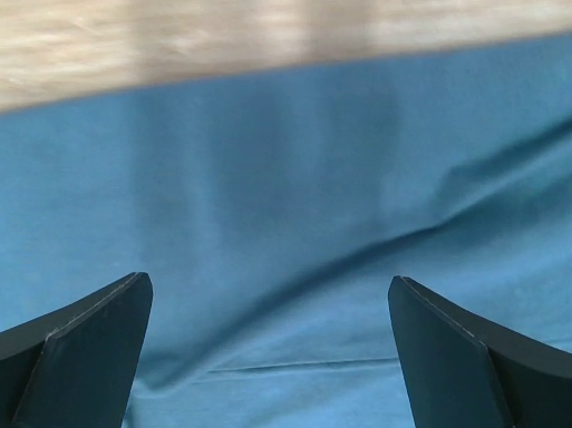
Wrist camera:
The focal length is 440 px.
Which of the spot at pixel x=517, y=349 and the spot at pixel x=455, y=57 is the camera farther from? the spot at pixel x=455, y=57
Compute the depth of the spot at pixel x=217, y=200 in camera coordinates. ~18.3 centimeters
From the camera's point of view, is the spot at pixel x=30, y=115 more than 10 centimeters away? yes
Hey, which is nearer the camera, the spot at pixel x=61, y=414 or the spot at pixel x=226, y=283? the spot at pixel x=61, y=414
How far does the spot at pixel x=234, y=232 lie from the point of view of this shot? ~18.7 centimeters
